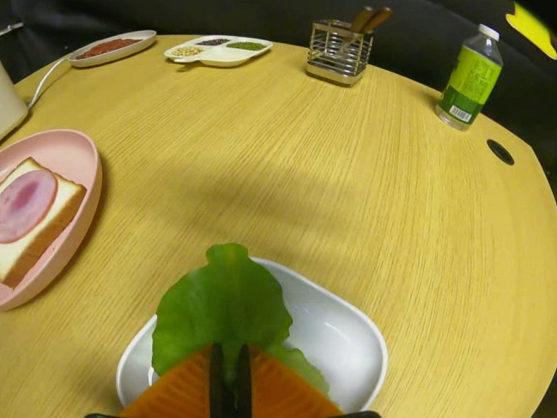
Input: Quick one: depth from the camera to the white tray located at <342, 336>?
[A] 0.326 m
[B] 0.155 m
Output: [B]
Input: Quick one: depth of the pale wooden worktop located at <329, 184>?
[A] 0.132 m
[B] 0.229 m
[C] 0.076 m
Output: [B]
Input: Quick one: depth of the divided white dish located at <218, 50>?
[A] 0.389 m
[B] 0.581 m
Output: [A]
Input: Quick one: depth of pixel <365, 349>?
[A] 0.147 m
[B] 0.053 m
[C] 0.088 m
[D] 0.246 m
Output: [A]
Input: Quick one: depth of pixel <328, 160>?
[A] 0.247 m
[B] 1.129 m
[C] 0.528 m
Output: [A]
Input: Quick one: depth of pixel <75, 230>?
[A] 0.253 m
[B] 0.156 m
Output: [B]
